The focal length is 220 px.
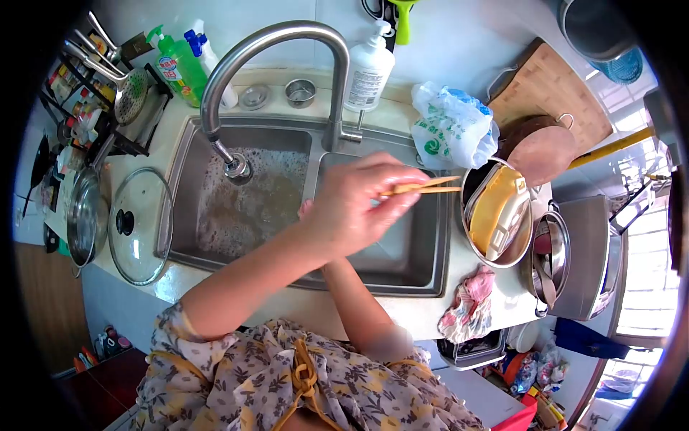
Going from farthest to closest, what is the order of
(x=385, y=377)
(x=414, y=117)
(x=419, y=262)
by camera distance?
1. (x=419, y=262)
2. (x=414, y=117)
3. (x=385, y=377)

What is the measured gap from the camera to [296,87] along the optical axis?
1.497 feet

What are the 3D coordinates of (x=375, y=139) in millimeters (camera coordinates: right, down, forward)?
(60, -202, 513)

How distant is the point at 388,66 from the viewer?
338 millimetres

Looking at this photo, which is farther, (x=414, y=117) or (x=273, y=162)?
(x=273, y=162)

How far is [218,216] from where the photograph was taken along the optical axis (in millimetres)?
574

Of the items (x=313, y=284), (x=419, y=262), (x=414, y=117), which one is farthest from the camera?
(x=419, y=262)

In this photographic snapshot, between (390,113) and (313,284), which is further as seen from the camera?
(390,113)

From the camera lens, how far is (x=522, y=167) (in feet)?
1.47

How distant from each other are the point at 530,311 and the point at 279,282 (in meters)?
0.79

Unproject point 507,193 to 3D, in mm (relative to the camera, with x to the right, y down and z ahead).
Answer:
(326, -59, 371)

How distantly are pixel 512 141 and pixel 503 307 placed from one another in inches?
19.27

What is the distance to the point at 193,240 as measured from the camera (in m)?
0.56

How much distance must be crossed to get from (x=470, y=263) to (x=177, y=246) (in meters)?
0.90

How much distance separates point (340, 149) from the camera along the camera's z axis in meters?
0.52

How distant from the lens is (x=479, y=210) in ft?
1.25

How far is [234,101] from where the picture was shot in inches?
16.72

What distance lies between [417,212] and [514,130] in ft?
1.23

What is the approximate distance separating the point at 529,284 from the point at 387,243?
45.6cm

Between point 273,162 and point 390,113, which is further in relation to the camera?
point 273,162

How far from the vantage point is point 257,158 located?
23.68 inches

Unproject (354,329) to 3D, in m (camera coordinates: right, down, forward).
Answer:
(0.008, 0.186, 0.348)

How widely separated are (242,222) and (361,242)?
1.689 feet
